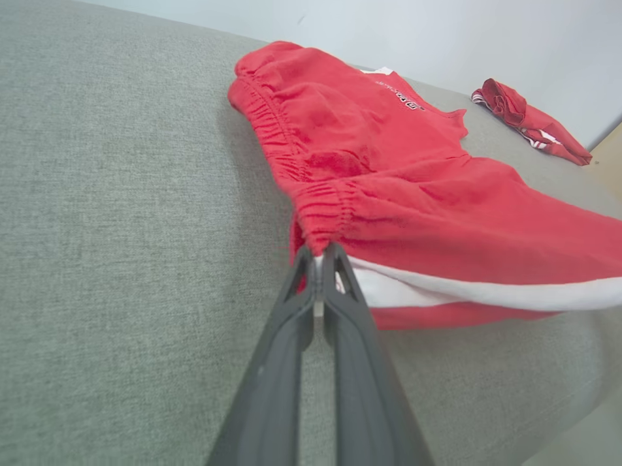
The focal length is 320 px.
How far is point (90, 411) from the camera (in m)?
0.109
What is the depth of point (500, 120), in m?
0.516
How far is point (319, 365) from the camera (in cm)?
15.1
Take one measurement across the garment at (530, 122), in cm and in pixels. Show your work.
Real size ≈ 22.3 cm
Opposite edges: (482, 86), (586, 164)
Apparent size = √((586 - 482)² + (164 - 86)²) = 130 px
